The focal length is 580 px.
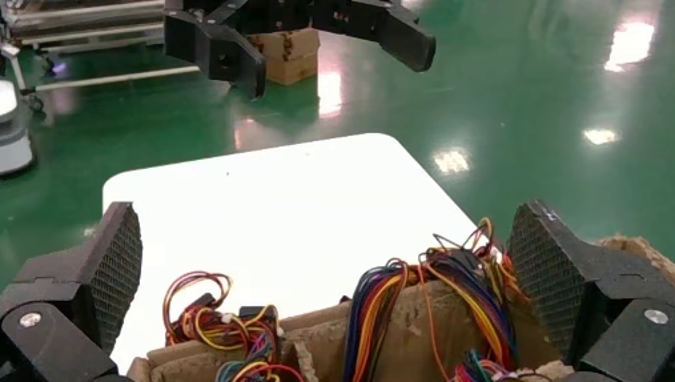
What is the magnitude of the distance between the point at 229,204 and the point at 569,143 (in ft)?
5.912

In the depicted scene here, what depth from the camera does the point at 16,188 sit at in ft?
6.505

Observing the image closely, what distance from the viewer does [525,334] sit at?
1.448ft

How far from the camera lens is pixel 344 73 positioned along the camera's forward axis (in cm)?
291.1

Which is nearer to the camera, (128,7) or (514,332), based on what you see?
(514,332)

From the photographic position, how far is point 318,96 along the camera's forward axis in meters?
2.687

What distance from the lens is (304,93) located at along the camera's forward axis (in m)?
2.701

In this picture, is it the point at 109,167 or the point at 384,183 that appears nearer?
the point at 384,183

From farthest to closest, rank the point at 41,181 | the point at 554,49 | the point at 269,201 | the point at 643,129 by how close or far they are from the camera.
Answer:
the point at 554,49, the point at 643,129, the point at 41,181, the point at 269,201

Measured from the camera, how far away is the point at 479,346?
437 mm

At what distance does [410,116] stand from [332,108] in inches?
13.54

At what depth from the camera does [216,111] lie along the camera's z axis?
8.321 feet

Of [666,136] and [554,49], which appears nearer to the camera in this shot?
[666,136]

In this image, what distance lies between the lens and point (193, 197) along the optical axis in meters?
0.968

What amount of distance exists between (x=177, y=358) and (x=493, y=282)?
0.755 feet

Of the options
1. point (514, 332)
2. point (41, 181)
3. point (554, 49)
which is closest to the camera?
point (514, 332)

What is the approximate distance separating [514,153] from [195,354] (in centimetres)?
208.9

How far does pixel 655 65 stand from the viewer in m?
3.053

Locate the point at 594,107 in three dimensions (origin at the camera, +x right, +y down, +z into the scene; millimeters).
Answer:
(1124, -371, 2655)

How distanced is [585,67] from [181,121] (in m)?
2.019

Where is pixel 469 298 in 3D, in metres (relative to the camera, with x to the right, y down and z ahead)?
(0.091, 0.076, 0.418)

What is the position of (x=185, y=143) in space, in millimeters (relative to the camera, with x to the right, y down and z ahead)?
(-612, -193, 2290)

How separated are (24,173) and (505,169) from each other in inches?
70.11
